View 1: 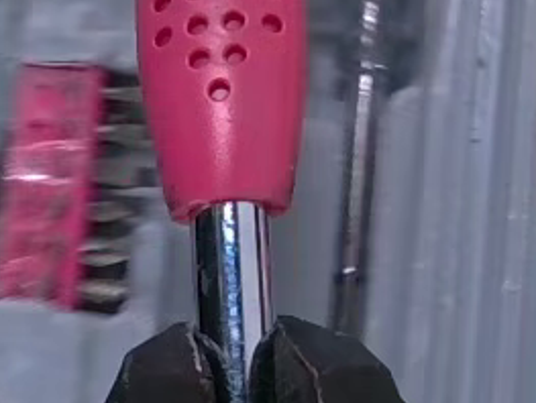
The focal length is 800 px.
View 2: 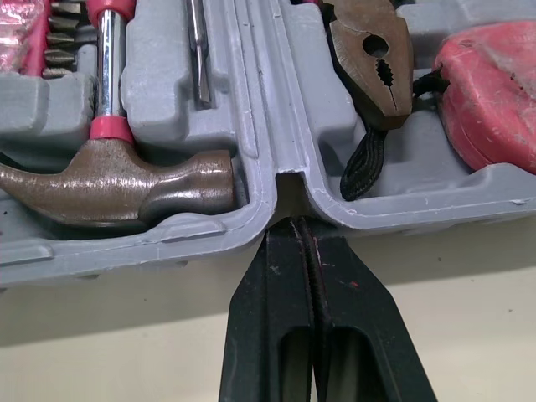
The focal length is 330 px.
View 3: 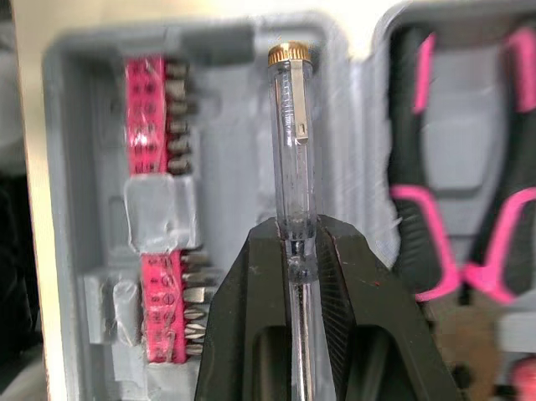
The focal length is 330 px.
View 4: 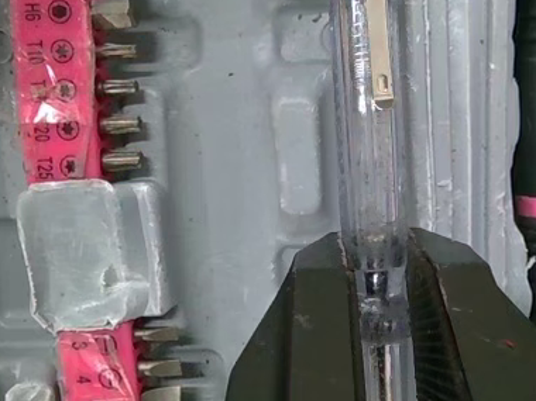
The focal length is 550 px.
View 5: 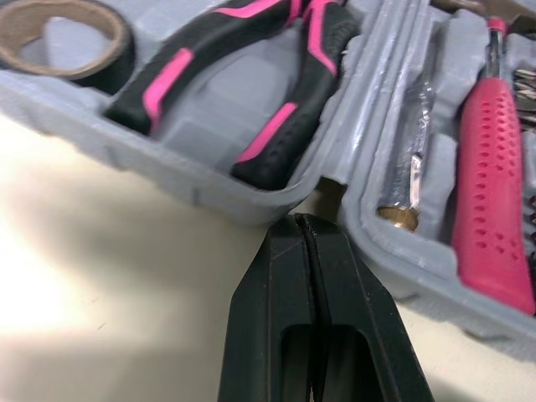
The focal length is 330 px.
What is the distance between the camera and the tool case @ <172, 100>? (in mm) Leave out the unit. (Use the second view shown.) 96
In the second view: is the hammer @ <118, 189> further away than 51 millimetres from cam Yep.
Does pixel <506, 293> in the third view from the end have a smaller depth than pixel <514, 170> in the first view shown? Yep.
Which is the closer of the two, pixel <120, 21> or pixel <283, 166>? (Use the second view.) pixel <283, 166>
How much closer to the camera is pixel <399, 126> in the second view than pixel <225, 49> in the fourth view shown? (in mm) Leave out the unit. 22
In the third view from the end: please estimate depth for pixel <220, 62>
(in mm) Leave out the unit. 134
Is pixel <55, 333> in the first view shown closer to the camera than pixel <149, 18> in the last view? Nope.
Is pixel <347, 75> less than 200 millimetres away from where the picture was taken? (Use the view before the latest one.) Yep.
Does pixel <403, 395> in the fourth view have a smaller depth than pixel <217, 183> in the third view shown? Yep.
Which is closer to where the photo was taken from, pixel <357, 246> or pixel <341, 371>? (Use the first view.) pixel <341, 371>
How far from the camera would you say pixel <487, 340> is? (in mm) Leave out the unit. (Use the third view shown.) 117
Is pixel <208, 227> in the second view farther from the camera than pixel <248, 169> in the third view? Nope.
